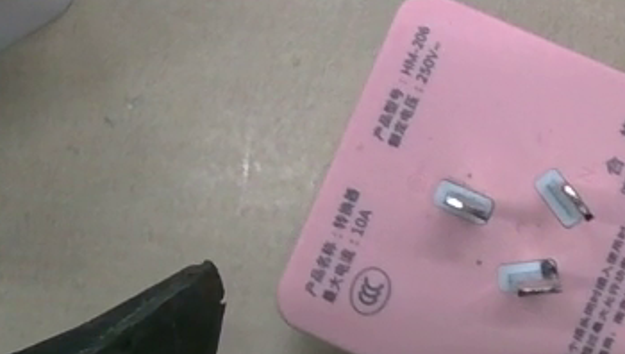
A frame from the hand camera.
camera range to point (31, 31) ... 21.1 centimetres
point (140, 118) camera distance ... 20.3 centimetres
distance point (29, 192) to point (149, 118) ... 3.5 centimetres
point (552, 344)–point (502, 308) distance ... 1.0 centimetres
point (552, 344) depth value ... 11.9 centimetres
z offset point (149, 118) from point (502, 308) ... 8.1 centimetres
